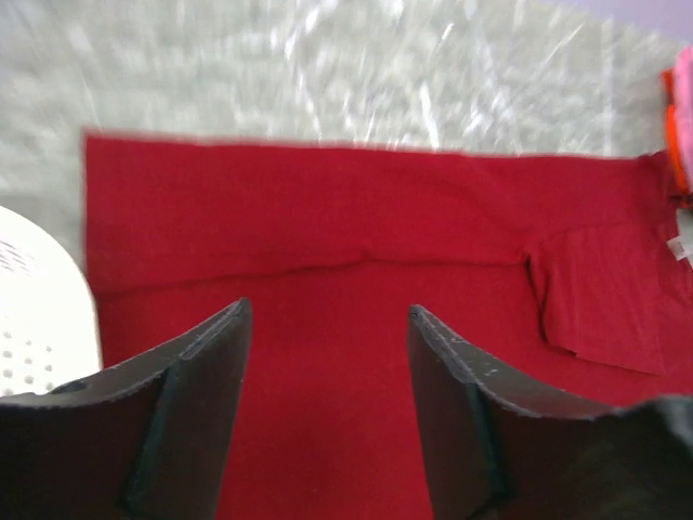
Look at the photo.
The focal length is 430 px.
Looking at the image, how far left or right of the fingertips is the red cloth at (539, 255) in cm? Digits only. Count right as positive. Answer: +20.1
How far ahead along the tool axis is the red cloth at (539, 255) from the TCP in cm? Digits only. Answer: 20.0
